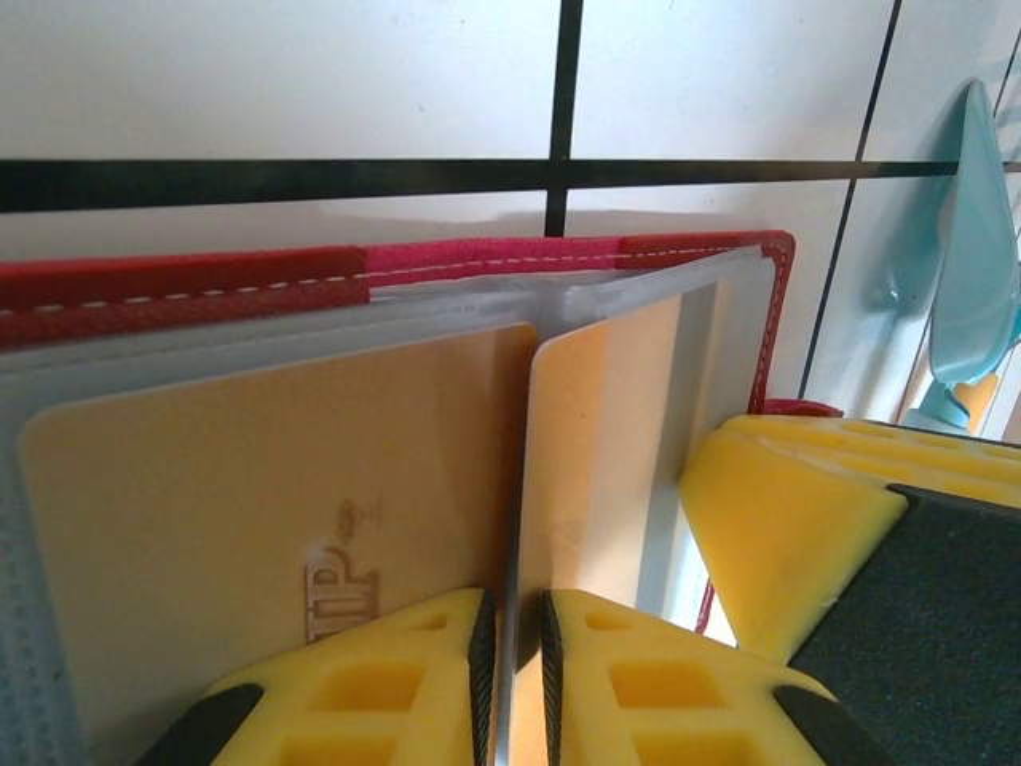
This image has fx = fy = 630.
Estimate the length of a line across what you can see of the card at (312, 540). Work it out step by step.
Actual size: about 5.2 cm
Edges: (50, 593), (516, 499)
Size in pixels = sqrt((516 - 50)^2 + (593 - 499)^2) = 475 px
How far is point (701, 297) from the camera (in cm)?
10.2
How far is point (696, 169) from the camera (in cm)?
10.6
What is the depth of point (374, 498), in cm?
7.0
